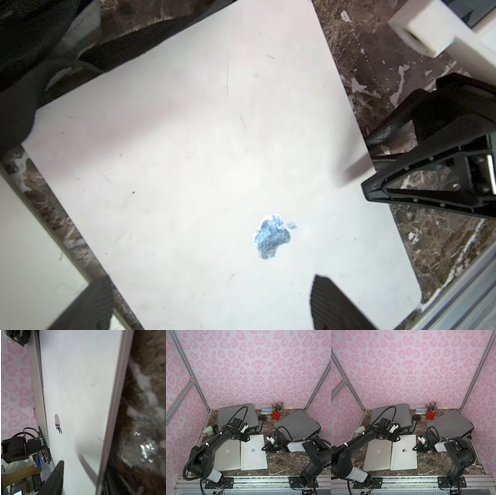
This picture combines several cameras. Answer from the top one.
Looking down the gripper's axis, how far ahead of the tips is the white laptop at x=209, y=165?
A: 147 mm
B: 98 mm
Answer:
B
